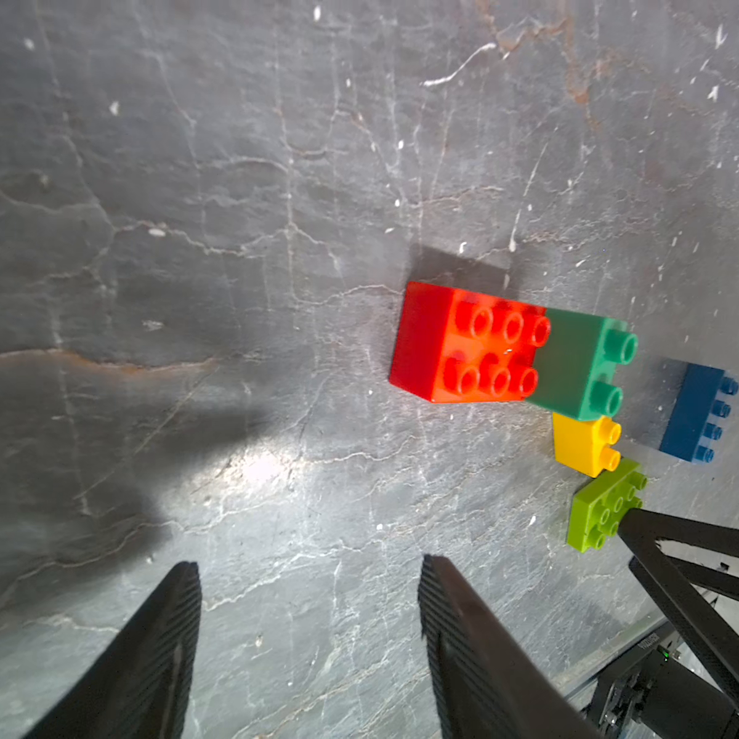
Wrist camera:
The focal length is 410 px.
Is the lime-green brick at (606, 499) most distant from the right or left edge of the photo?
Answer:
Left.
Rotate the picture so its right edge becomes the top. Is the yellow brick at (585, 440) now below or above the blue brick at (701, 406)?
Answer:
Below.
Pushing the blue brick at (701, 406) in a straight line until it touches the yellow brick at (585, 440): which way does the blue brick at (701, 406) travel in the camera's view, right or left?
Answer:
Left.
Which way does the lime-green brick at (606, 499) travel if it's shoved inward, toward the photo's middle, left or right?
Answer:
Left.
